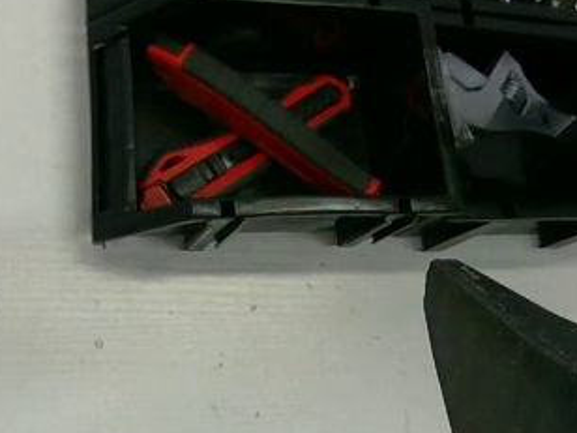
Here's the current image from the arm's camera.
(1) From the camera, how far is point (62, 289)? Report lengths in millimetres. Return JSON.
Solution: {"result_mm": 363}
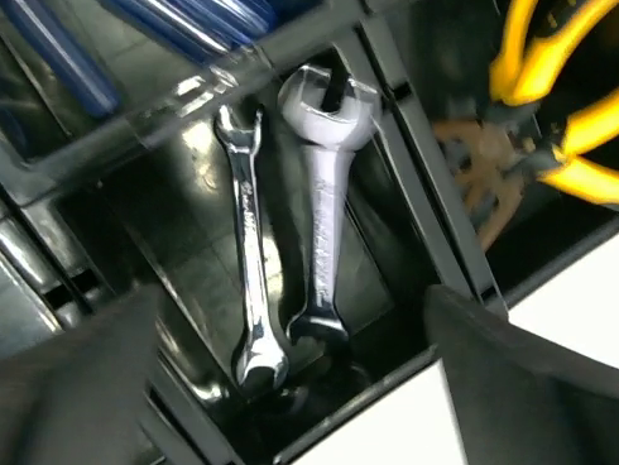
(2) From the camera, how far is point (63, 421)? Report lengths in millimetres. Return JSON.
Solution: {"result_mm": 92}
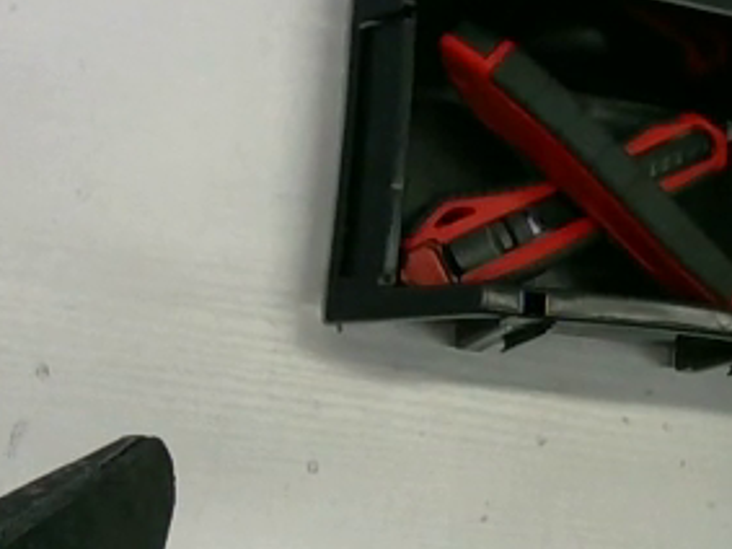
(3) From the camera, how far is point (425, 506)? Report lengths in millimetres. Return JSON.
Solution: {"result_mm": 353}
